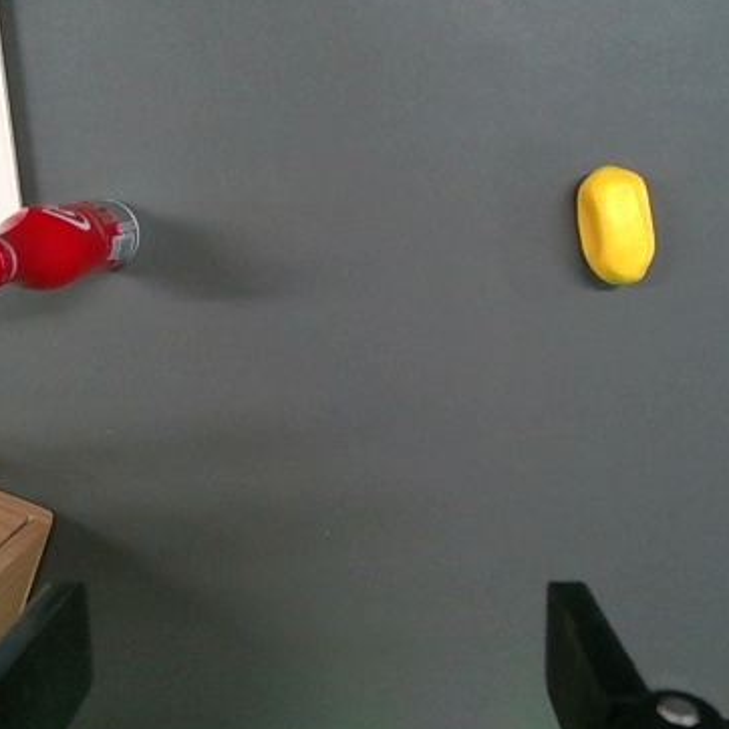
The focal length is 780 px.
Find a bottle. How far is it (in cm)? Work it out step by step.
Location: (41, 248)
Edge pixels: (39, 205), (47, 288)
Size in the image = √((47 - 39)² + (288 - 205)²) = 83 px
Physical size ≈ 5.1 cm
Depth = focal length · physical size / size in the image = 780 · 5.1 / 83 = 47.9 cm
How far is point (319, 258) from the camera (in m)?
0.576
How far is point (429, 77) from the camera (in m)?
0.549
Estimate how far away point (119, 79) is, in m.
0.557
